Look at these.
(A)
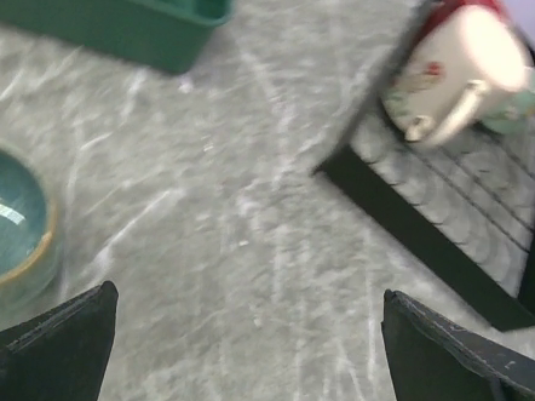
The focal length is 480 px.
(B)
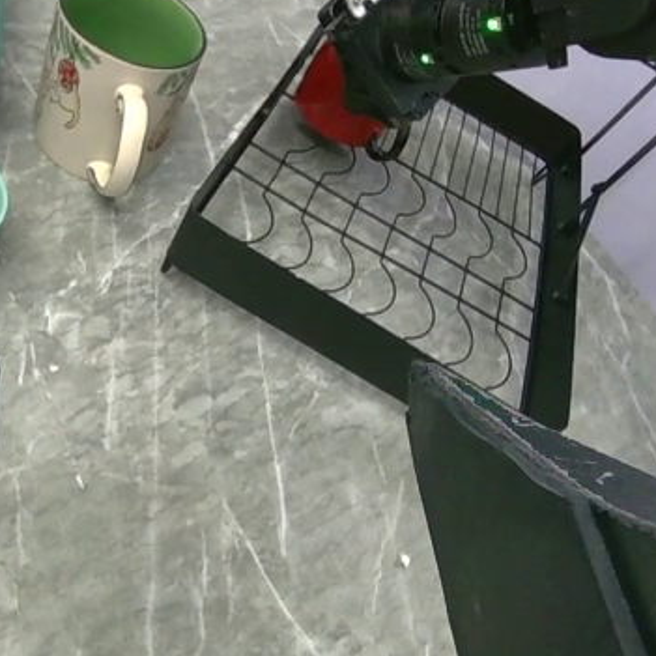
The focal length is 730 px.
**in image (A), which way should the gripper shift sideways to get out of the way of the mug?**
Left.

